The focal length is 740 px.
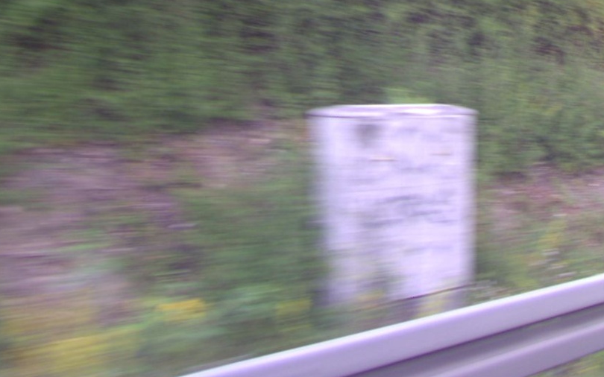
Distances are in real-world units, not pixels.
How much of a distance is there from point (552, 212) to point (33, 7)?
4.98 metres

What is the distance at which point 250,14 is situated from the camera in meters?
7.57

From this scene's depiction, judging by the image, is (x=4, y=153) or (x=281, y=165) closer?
(x=281, y=165)

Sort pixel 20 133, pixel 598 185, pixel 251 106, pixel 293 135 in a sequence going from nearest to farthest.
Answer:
pixel 293 135, pixel 20 133, pixel 251 106, pixel 598 185

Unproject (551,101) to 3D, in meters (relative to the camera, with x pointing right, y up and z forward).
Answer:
(2.82, 0.93, 8.06)

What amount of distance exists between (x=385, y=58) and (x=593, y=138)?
2.76 m

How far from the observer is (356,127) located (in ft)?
15.2

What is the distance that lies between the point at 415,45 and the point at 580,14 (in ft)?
12.2

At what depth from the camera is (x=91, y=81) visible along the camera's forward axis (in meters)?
6.55

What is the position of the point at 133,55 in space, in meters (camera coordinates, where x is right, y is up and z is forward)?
(-1.47, 1.14, 6.68)

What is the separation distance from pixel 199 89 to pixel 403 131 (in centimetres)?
250

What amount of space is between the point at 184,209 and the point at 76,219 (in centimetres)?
74

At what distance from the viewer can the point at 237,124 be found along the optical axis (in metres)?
6.82

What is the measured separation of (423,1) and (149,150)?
3.93 metres

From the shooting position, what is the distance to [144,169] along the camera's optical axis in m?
6.12

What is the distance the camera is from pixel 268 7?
7060 millimetres

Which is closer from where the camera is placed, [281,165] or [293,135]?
[281,165]

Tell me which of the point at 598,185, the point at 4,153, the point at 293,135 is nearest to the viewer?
the point at 293,135

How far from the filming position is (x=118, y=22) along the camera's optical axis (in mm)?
6483

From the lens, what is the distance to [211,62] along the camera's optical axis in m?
7.14

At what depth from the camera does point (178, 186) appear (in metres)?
5.95

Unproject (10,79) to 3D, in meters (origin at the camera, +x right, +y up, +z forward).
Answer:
(-2.34, 0.87, 6.29)

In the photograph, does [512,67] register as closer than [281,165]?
No
